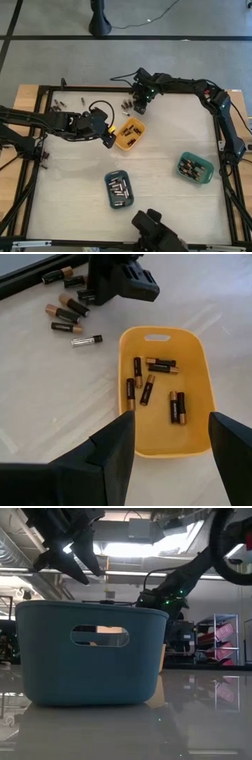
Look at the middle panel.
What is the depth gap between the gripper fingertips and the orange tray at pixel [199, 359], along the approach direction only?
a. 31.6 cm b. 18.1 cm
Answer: b
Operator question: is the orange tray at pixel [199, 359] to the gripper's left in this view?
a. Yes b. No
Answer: b
